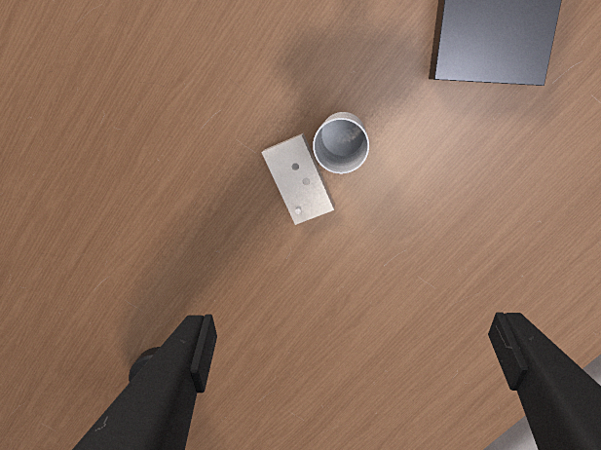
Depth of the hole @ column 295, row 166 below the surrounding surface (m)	0.007
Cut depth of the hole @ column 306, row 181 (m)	0.003
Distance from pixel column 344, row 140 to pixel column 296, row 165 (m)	0.060
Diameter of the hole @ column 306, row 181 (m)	0.009
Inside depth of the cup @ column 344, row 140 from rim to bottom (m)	0.074
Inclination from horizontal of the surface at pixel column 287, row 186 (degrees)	0
